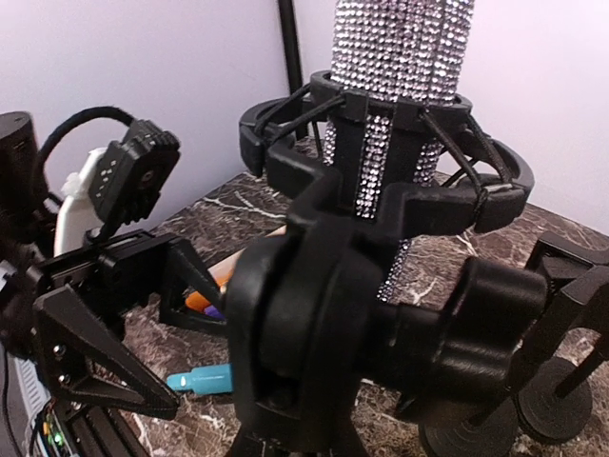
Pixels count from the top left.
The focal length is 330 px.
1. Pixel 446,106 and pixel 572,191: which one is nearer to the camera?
Pixel 446,106
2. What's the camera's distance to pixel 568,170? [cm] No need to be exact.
~46 cm
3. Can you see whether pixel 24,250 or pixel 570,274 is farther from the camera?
Pixel 24,250
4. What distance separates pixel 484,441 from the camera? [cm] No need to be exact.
~23 cm
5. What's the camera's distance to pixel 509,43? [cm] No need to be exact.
~43 cm
